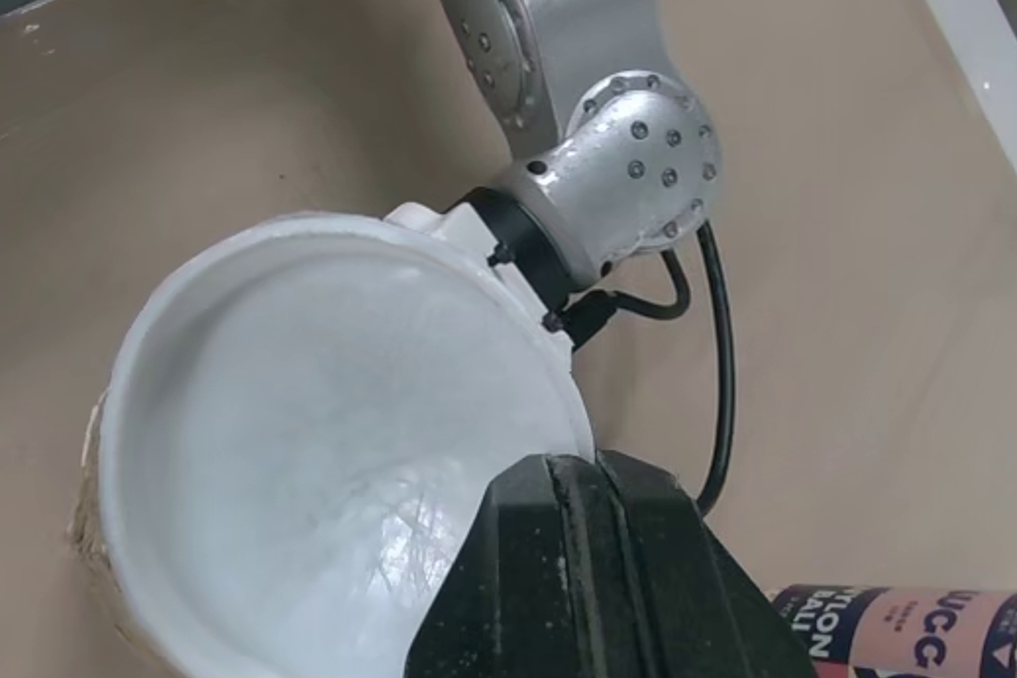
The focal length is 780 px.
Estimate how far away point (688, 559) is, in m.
0.068
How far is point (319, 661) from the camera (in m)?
0.101
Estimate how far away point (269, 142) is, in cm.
26.3
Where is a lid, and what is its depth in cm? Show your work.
Pixel: (324, 388)
Edge pixels: (169, 657), (464, 248)
Apparent span = √((464 - 169)² + (657 - 248)²) = 504 px
True span ≈ 6.3 cm
Depth = focal length · true span / apparent span = 780 · 6.3 / 504 = 9.8 cm
